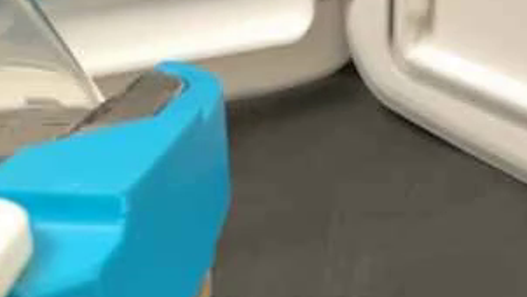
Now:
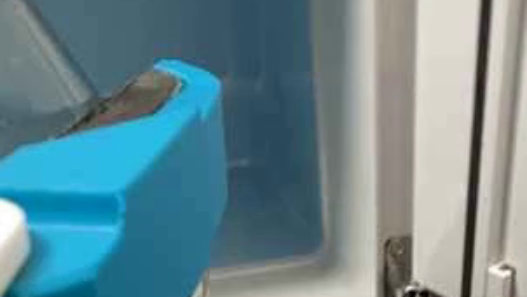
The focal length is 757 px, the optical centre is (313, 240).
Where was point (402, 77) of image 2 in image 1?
out of view
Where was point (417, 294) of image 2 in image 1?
out of view
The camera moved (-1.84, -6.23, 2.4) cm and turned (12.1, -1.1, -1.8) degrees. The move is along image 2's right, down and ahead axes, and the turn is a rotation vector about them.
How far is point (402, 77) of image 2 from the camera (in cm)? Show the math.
Match in image 1: out of view, so can't triangulate
Depth ≈ 27.9 cm
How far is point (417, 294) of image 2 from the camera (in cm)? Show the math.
Match in image 1: out of view, so can't triangulate
Depth ≈ 30.0 cm
